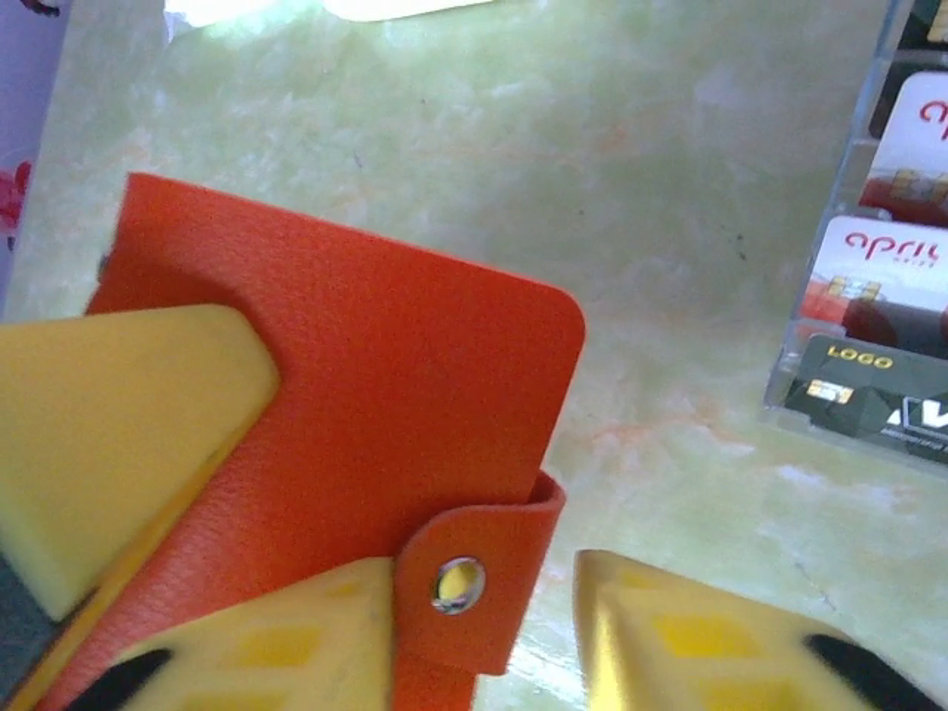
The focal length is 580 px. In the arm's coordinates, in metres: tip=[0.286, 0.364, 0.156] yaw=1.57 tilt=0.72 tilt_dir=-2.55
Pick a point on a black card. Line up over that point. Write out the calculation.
Black card: at (880, 396)
Where the gripper would land: (489, 582)
Error right in the image ≈ 0.072 m
Error up in the image ≈ 0.033 m
Image right, in the arm's axes = (cos(yaw), sin(yaw)) = (cos(1.57), sin(1.57)) = (0.001, 1.000)
Image up, in the arm's axes = (-sin(yaw), cos(yaw)) = (-1.000, 0.001)
Move = error right × image right + error up × image up = 0.072 × (0.001, 1.000) + 0.033 × (-1.000, 0.001) = (-0.033, 0.072) m
Target = tip + move = (0.286, 0.364) + (-0.033, 0.072) = (0.253, 0.436) m
Distance to move = √((-0.033)² + 0.072²) = 0.079 m
Lined up before the move (within 0.02 m)? 0.079 ≥ 0.02, so no
